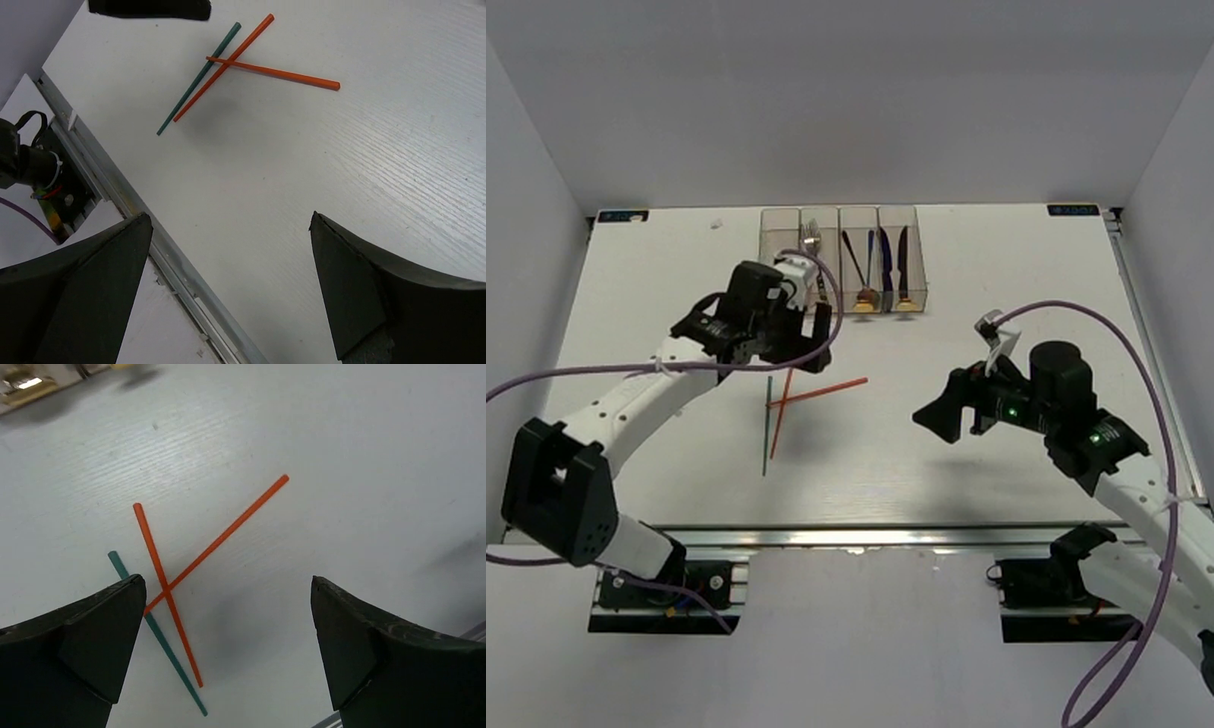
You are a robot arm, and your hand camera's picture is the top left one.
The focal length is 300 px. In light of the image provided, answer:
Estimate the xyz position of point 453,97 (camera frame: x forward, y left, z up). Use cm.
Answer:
(26.6, -19.0, 8.1)

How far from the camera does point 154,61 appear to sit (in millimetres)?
465

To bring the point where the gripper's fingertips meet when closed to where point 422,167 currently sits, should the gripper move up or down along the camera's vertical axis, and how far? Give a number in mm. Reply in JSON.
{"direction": "up", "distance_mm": 34}

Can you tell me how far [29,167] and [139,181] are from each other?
18.0 centimetres

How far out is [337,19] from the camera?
33.5 cm

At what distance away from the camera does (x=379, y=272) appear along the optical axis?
0.08 m

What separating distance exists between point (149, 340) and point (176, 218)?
0.487 ft

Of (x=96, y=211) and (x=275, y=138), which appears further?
(x=96, y=211)

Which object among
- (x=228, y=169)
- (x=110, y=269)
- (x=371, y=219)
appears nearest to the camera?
(x=110, y=269)

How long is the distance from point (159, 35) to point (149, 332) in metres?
0.43

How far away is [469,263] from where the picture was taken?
236 millimetres

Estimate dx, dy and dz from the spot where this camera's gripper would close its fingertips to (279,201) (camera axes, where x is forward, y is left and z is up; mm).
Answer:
(171, -46, 1)

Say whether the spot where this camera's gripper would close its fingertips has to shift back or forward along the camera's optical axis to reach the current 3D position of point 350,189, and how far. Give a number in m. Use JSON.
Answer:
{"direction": "forward", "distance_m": 0.140}

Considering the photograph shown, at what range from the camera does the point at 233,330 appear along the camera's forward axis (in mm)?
321

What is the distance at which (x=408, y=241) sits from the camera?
25.8 centimetres

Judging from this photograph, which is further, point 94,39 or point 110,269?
point 94,39

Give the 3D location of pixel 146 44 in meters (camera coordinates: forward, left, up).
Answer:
(0.482, 0.158, 0.233)

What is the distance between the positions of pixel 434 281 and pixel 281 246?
244mm

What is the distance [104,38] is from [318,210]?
50.9cm

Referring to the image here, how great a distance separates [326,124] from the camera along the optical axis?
12.41 inches

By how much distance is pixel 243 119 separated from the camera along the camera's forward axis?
36.4 cm

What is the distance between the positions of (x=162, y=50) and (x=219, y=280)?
357 millimetres

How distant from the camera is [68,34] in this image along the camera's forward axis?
2.007 feet

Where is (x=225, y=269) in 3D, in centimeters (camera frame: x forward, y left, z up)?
(33.3, 2.0, -9.3)

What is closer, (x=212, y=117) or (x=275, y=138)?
(x=275, y=138)

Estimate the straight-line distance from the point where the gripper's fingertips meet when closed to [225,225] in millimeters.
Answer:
198

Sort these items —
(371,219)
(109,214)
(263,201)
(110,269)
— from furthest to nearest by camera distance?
(109,214), (263,201), (371,219), (110,269)
